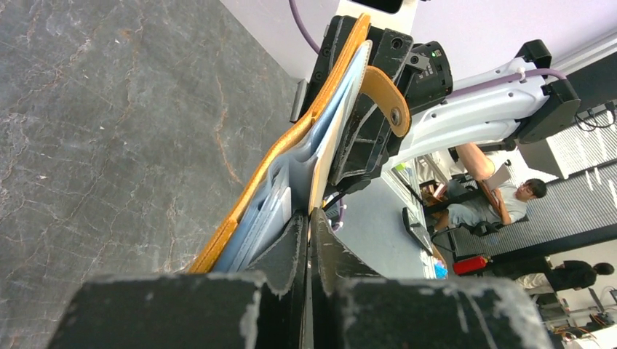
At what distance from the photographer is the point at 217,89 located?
46.2cm

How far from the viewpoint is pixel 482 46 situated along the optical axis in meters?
0.632

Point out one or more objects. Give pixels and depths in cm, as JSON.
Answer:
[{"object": "credit cards", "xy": [275, 219], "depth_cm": 12.2}]

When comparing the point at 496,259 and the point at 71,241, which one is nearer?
the point at 71,241

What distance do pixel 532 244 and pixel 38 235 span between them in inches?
178.48

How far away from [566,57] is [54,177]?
0.858 metres

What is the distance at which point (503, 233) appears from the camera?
3818 millimetres

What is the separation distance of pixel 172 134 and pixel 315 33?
399mm

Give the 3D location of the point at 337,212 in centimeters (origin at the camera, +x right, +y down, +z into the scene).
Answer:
(4.4, 6.8, 57.1)

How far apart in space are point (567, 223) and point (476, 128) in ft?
13.982

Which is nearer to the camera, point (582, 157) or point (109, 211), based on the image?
point (109, 211)

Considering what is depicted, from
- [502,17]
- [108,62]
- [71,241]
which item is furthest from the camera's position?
[502,17]

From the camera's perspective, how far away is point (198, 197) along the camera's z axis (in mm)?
355

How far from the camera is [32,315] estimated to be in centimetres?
20.9

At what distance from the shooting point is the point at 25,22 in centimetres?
28.6

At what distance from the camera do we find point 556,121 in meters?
0.399

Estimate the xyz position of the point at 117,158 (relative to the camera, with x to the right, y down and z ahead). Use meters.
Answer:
(-0.188, -0.016, 0.299)

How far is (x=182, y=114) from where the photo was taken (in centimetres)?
38.9
